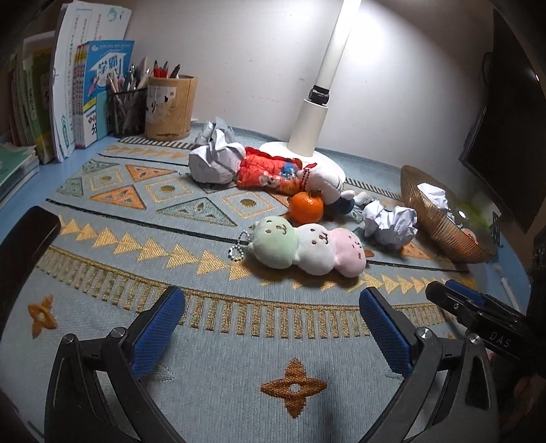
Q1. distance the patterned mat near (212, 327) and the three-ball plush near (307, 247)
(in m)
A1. approximately 0.10 meters

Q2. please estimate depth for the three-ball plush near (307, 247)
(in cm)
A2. approximately 17 centimeters

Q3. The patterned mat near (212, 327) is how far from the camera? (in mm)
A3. approximately 127 millimeters

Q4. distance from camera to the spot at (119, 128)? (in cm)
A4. approximately 30 centimeters

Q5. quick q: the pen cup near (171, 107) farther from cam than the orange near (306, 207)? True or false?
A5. true

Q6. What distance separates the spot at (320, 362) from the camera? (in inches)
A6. approximately 5 inches

